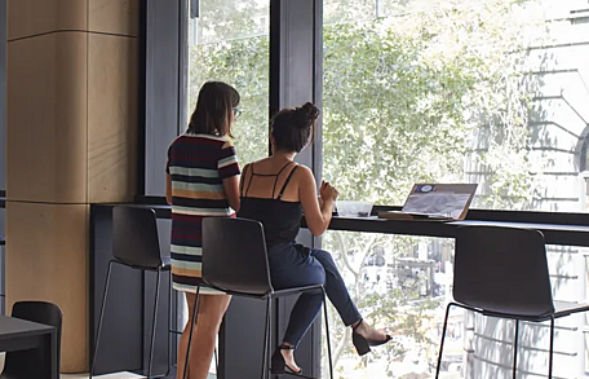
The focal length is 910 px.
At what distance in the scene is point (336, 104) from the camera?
459cm

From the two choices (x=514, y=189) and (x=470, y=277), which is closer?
(x=470, y=277)

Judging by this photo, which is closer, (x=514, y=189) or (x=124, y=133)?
(x=514, y=189)

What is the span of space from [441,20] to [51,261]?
2733 mm

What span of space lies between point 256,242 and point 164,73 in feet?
7.42

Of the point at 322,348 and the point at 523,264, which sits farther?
the point at 322,348

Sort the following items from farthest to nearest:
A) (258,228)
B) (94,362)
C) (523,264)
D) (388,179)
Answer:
1. (94,362)
2. (388,179)
3. (258,228)
4. (523,264)

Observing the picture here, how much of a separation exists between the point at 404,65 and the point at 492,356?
138cm

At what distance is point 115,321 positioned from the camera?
17.6ft

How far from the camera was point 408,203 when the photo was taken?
391 cm

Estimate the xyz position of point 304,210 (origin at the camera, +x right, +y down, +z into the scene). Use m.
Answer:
(0.04, 0.09, 3.82)

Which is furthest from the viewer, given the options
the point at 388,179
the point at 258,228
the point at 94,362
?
the point at 94,362

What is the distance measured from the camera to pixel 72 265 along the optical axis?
5.36 meters

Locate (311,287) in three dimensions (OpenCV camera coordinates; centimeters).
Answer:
(7, 41, 384)

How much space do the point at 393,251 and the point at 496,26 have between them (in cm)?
115

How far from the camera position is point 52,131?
5.36 m

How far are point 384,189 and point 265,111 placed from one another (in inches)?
36.2

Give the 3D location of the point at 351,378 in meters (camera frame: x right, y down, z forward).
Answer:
(0.29, 0.94, 4.53)

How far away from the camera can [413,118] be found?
4.24 meters

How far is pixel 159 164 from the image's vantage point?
5633 millimetres

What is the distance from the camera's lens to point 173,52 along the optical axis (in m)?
5.63

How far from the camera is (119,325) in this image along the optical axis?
538cm

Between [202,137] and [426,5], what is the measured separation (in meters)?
1.21
